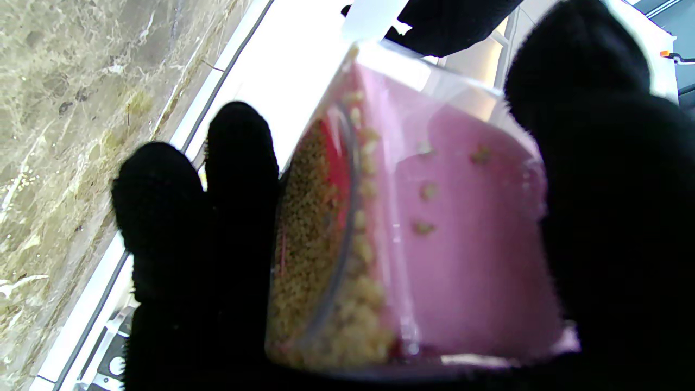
Query: Estimate the true distance between the spot at 100,295 and the spot at 20,189.
Result: 238 mm
Query: Can you tell me which is farther away, the spot at 20,189 or the spot at 116,318?
Result: the spot at 116,318
Query: I want to know how far the spot at 50,366 is from the camera.
Result: 361 mm
Query: Depth estimate for the spot at 89,346, please.
Result: 378 mm
Query: Taking depth into account, what's the distance between the spot at 50,366 and the spot at 116,318?
Result: 84 mm
Query: Report the point-to-point distance between the spot at 89,346 and the spot at 121,132.
Result: 286 mm
